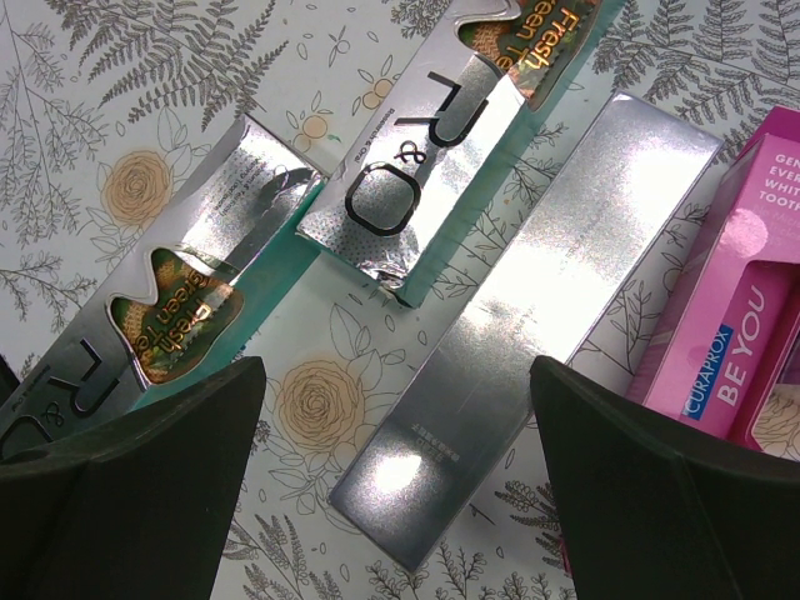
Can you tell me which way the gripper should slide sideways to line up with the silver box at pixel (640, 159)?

Right

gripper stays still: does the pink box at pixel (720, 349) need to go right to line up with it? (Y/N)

N

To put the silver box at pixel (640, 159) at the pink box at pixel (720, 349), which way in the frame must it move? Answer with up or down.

Down

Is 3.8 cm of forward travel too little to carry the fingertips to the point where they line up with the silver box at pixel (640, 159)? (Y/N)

Y

